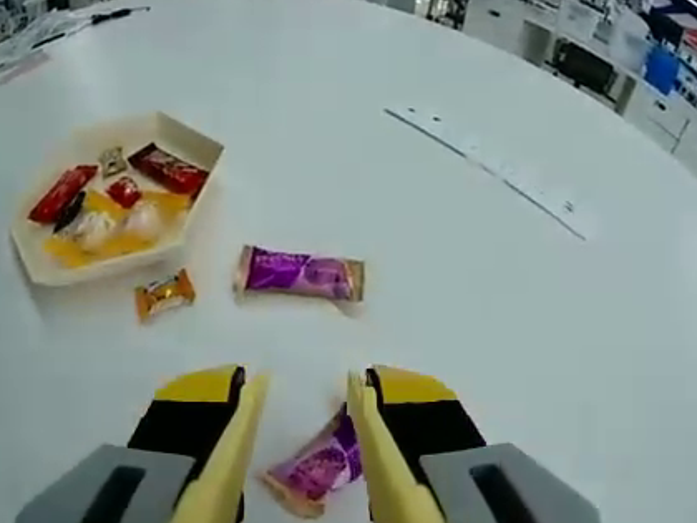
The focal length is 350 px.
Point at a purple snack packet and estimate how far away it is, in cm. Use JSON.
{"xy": [304, 274], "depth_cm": 23.2}
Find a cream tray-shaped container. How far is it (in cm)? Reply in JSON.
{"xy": [131, 133], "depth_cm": 34.1}
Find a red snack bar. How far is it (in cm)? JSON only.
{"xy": [75, 178], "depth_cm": 28.8}
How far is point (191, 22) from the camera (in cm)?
75.5
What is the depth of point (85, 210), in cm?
25.7
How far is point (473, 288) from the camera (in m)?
0.246
